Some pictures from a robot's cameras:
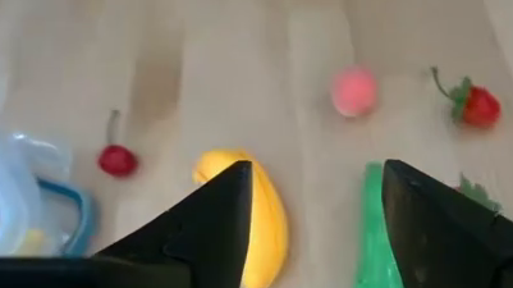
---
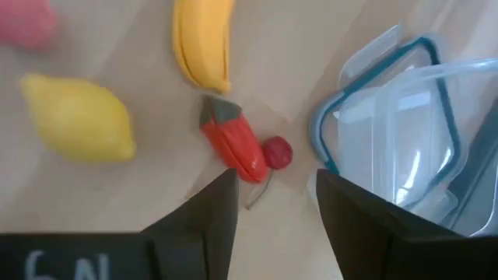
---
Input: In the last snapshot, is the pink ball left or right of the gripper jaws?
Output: left
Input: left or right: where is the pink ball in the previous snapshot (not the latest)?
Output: right
